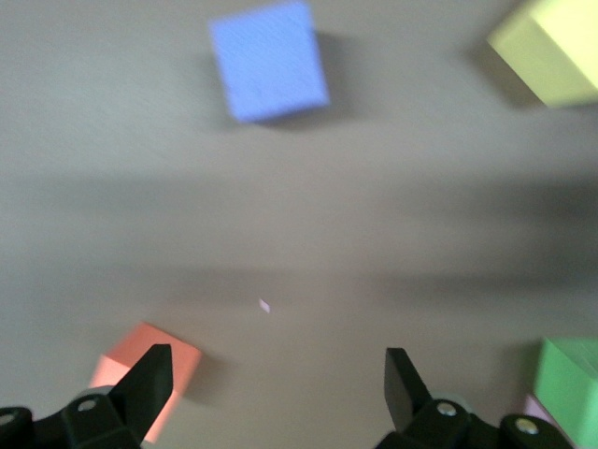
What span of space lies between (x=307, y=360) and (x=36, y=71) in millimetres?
341

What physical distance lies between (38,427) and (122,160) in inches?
9.84

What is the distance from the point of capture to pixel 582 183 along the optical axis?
28.5cm

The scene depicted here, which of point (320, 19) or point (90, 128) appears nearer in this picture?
point (320, 19)

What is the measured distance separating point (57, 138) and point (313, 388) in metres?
0.320

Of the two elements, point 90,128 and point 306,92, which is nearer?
point 306,92

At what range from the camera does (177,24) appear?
0.282m

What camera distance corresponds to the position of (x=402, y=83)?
0.916 ft

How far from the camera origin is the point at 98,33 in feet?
0.945

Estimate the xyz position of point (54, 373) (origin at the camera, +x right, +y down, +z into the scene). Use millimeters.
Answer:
(-249, 146, 362)

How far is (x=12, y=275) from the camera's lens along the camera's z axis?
1.120ft

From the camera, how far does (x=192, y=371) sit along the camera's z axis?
0.348 meters

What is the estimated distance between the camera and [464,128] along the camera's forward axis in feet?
0.927

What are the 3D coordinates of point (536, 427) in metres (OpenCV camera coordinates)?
(0.061, 0.052, 0.094)

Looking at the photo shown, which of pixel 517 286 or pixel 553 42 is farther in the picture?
pixel 517 286

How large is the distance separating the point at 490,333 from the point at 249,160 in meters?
0.258

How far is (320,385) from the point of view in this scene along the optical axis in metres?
0.341
